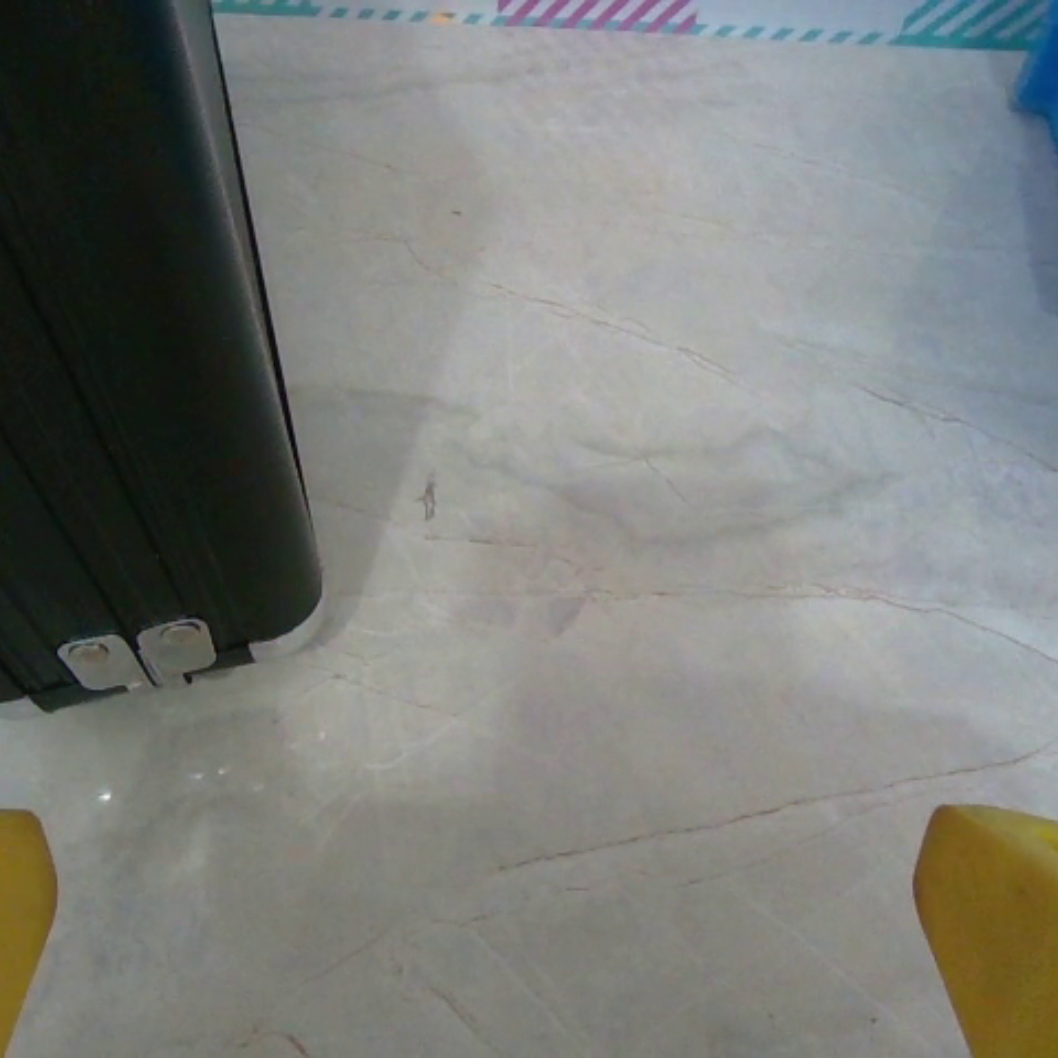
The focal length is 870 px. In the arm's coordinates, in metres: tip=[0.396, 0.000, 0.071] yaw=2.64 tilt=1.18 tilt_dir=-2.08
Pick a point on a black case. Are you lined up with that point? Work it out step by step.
Black case: pixel (38, 450)
Where the gripper would land, going straight down: (476, 989)
Offset right in the picture: about -0.055 m
Offset up in the picture: about 0.043 m
Picture right, in the arm's axes = (cos(yaw), sin(yaw)) = (cos(2.64), sin(2.64)) = (-0.877, 0.481)
Picture up, in the arm's axes = (-sin(yaw), cos(yaw)) = (-0.481, -0.877)
Move = offset right * picture right + offset up * picture up = -0.055 * (-0.877, 0.481) + 0.043 * (-0.481, -0.877) = (0.028, -0.064) m
Target = tip + move = (0.396, 0.000) + (0.028, -0.064) = (0.424, -0.064) m
Distance to move = sqrt(0.028^2 + (-0.064)^2) = 0.070 m
Lined up (within 0.02 m)? 0.070 >= 0.02, so no
